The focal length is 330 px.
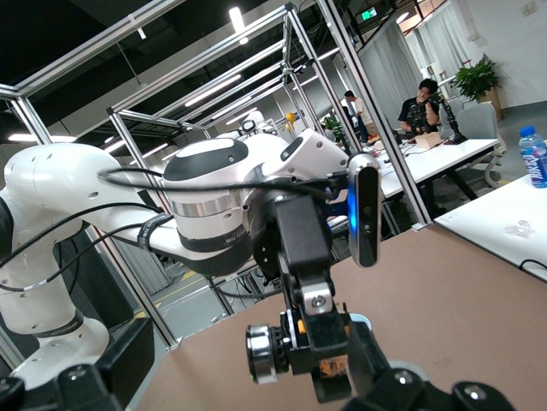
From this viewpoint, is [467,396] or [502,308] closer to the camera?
[467,396]

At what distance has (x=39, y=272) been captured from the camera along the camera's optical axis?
607 millimetres

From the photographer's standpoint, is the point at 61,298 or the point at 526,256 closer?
the point at 61,298

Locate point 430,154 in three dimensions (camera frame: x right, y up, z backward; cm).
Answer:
(110.7, 37.4, -235.7)

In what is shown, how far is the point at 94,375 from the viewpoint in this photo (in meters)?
0.108

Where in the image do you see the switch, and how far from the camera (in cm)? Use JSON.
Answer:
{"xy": [287, 348], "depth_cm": 26.2}

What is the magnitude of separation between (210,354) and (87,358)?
1.812 feet

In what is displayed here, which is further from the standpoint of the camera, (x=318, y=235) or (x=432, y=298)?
(x=432, y=298)

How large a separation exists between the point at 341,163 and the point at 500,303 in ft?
2.168

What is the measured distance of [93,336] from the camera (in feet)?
2.398

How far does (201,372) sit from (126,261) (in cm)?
56.0

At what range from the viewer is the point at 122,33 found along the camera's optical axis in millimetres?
1099

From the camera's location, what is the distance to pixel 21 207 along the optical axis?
50.6cm

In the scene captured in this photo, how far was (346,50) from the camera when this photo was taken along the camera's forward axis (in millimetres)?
1169

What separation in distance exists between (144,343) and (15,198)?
498 millimetres

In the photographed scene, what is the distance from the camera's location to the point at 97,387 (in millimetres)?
100

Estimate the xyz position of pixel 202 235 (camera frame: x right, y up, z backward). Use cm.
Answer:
(-8.5, -3.3, -38.3)

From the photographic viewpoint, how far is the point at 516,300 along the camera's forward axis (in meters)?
0.722
